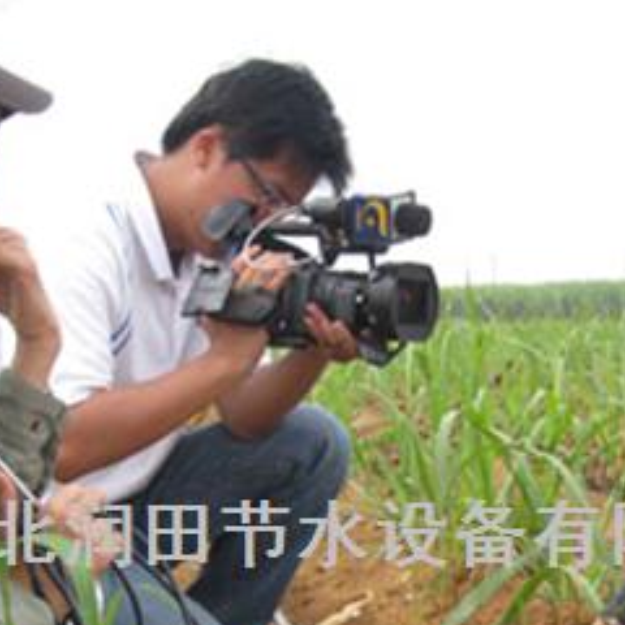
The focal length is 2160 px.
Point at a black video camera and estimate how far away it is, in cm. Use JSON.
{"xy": [311, 279], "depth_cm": 273.6}
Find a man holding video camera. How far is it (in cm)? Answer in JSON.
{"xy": [188, 378], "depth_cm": 274.9}
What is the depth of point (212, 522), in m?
3.170
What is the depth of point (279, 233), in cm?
279.5
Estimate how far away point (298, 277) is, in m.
2.736
